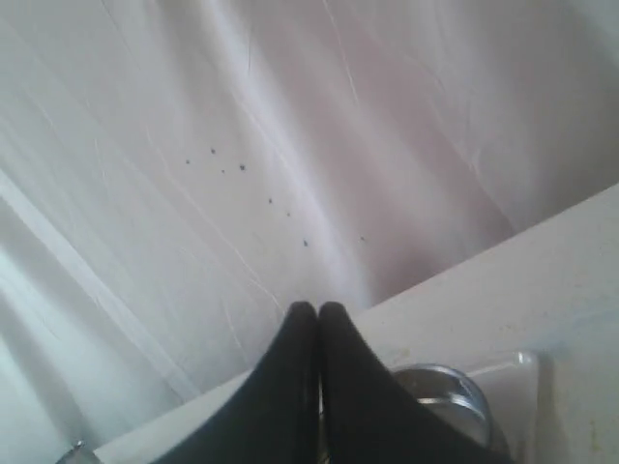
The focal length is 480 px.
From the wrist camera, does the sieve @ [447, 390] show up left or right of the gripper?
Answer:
With respect to the fingers, the sieve @ [447, 390] is located on the right.
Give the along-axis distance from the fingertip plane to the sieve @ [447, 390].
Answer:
Only counting the approach direction, the sieve @ [447, 390] is forward of the fingertip plane by 25.3 centimetres.
